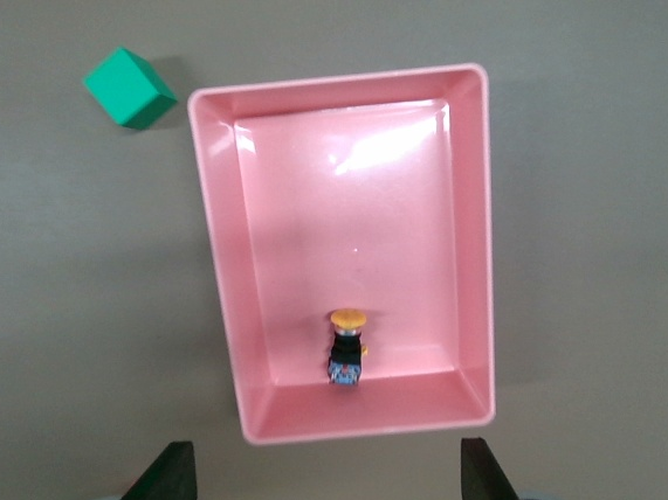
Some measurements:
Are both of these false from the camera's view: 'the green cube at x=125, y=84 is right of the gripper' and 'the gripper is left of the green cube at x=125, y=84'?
Yes.
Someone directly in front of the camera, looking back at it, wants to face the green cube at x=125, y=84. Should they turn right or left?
Right.
